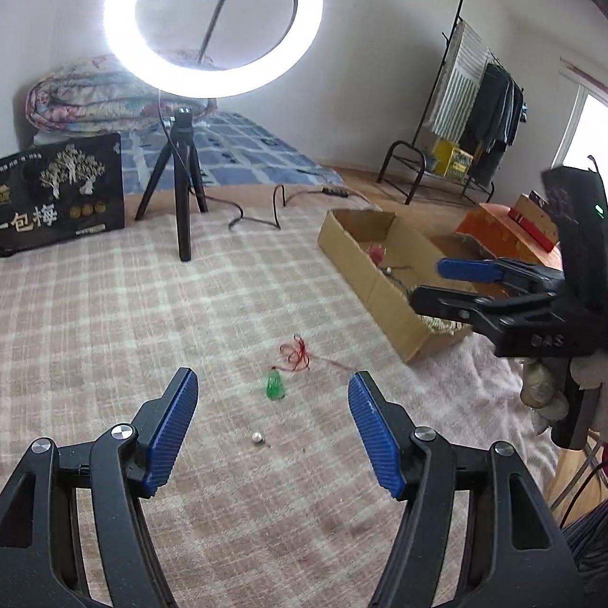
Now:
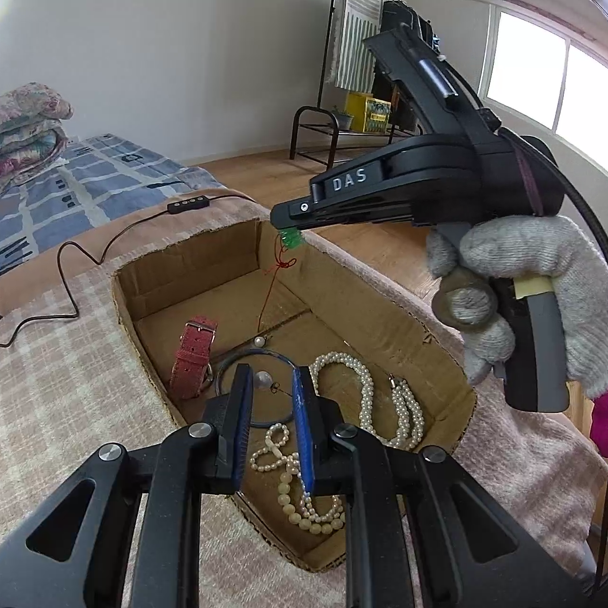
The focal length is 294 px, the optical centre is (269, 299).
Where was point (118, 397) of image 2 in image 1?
[316, 271]
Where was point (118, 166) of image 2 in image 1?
[261, 145]
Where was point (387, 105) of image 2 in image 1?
[469, 158]
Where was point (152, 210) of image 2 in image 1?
[312, 187]
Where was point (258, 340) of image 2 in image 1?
[388, 269]
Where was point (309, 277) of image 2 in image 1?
[414, 250]
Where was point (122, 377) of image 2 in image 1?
[317, 264]
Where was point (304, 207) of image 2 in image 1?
moved
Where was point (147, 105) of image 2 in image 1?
[272, 100]
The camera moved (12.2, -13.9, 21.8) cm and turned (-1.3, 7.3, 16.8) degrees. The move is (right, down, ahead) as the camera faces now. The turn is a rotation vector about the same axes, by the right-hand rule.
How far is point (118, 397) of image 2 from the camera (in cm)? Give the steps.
Same point in image 1: (316, 271)
Lens distortion: too large to triangulate
Depth ≈ 20.6 cm
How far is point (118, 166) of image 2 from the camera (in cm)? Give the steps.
Same point in image 1: (261, 145)
Lens distortion: too large to triangulate
Depth ≈ 68.3 cm
